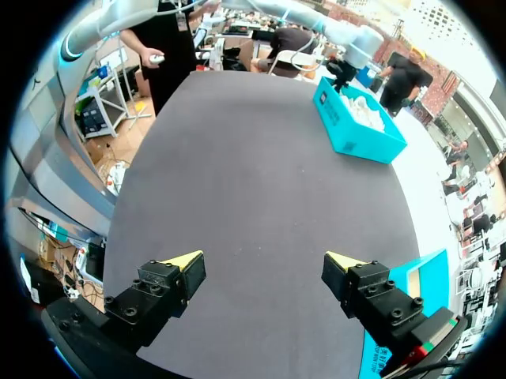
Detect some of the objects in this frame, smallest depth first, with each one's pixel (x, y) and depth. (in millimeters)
1. turquoise plastic bin: [347, 136], 455 mm
2. white plastic bag: [359, 109], 575 mm
3. white folding chair: [300, 59], 1298 mm

